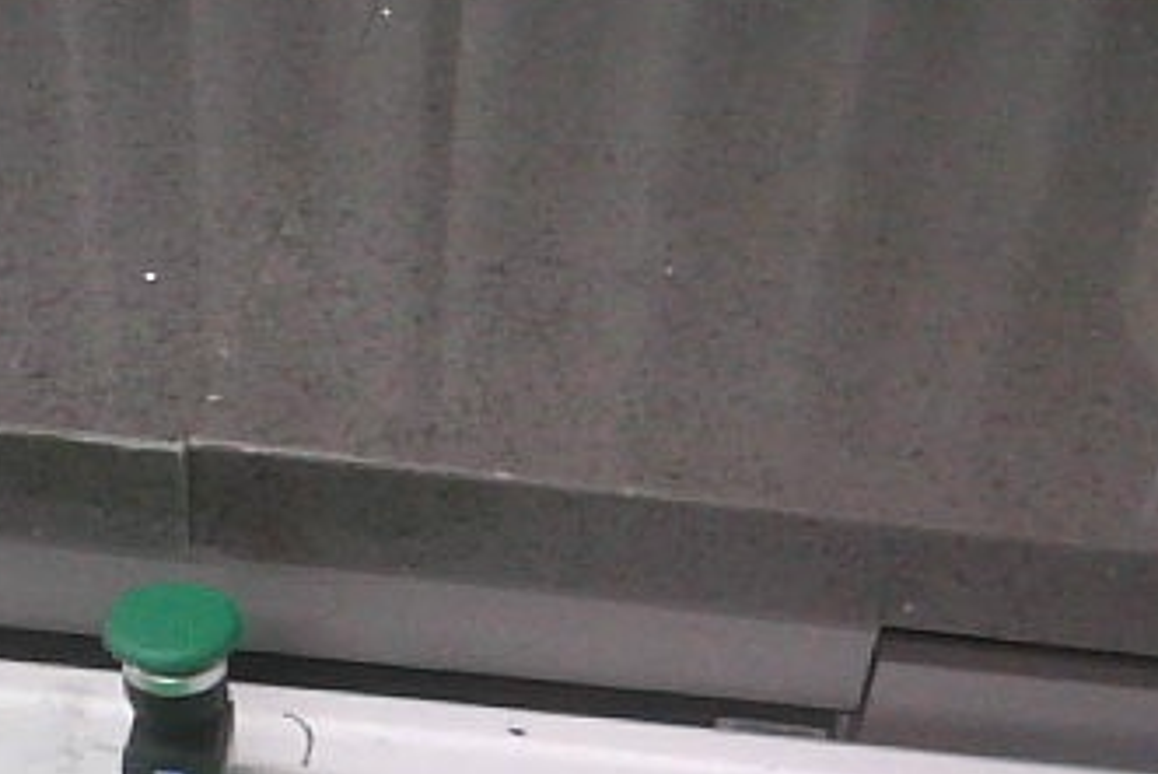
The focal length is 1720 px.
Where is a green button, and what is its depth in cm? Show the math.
Pixel: (166, 625)
Endpoints: (106, 630), (239, 630)
Span in the image = 239 - 106 = 133 px
Actual span ≈ 3.6 cm
Distance = focal length · actual span / span in the image = 1720 · 3.6 / 133 = 46.6 cm
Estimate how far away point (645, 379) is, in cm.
58.5
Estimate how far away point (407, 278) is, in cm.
63.3
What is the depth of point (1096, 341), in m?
0.648
